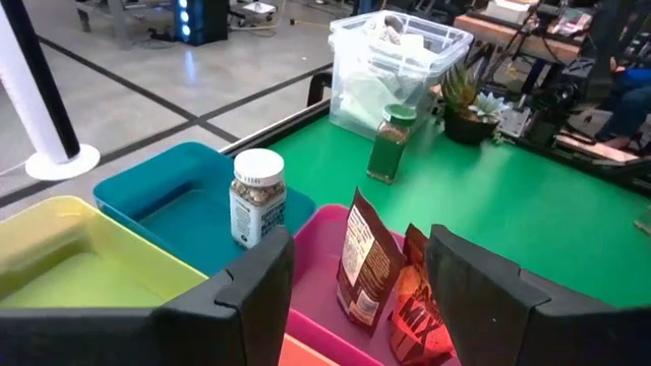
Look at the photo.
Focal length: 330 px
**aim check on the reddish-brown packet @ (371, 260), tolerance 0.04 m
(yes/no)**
No

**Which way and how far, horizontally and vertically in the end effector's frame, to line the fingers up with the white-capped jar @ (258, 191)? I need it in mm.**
75 mm left, 52 mm down

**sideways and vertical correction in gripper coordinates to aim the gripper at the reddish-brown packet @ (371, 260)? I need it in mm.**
23 mm right, 87 mm down

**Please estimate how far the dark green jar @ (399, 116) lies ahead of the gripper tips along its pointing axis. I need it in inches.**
13.4 in

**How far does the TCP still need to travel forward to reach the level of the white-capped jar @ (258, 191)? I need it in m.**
0.185 m

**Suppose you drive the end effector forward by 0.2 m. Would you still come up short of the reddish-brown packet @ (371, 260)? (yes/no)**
No

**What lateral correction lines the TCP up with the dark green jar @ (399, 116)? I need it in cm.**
8.1 cm right

